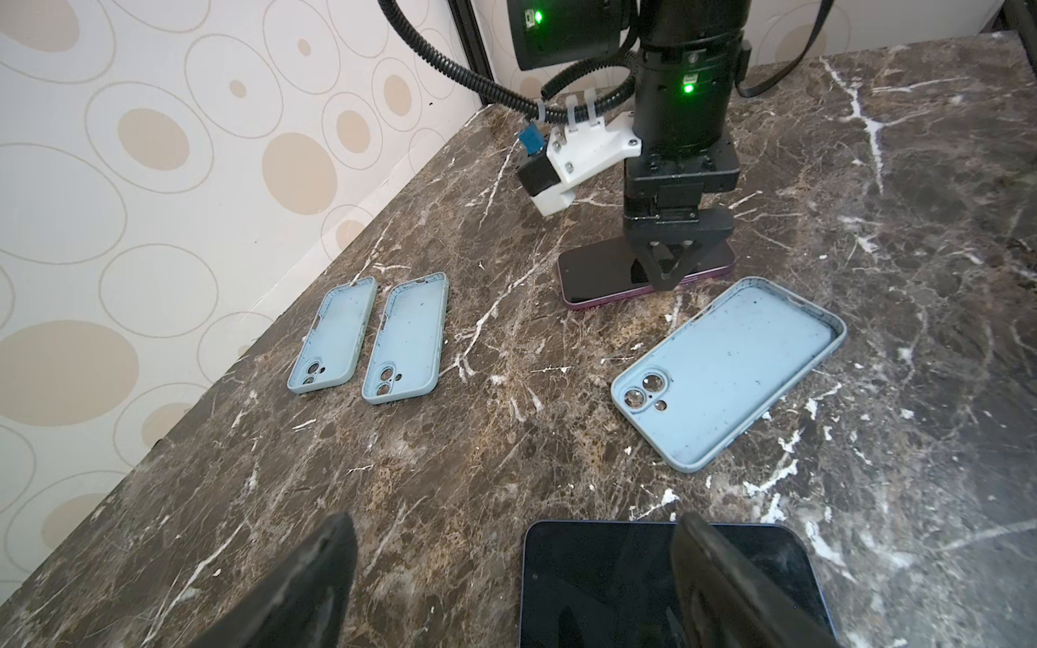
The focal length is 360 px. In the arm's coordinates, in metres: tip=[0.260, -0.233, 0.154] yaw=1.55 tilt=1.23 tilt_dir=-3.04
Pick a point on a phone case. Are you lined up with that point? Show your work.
Phone case: at (408, 343)
Going straight down, the gripper lands at: (600, 608)
Error right in the image ≈ -0.159 m
Error up in the image ≈ 0.215 m
Image right, in the arm's axes = (cos(yaw), sin(yaw)) = (cos(1.55), sin(1.55)) = (0.021, 1.000)
Image up, in the arm's axes = (-sin(yaw), cos(yaw)) = (-1.000, 0.021)
Move = error right · image right + error up · image up = -0.159 · (0.021, 1.000) + 0.215 · (-1.000, 0.021) = (-0.218, -0.154) m
Target = tip + move = (0.260, -0.233) + (-0.218, -0.154) = (0.042, -0.387) m
Distance to move = √((-0.218)² + (-0.154)²) = 0.267 m
Lined up (within 0.02 m)? 0.267 ≥ 0.02, so no
